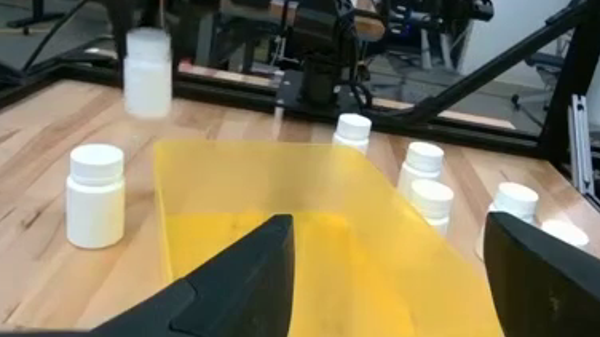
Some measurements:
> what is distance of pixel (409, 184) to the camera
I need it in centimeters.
The camera is 51.7 cm from pixel (409, 184).
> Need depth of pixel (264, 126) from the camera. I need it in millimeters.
It's about 700 mm away.
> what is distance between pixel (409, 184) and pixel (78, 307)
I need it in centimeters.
Roughly 31.2 cm in a straight line.
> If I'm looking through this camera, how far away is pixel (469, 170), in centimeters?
Depth: 67.3 cm.
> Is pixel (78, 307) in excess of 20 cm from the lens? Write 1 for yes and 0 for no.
1
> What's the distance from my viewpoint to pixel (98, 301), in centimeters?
35.2 cm, roughly.
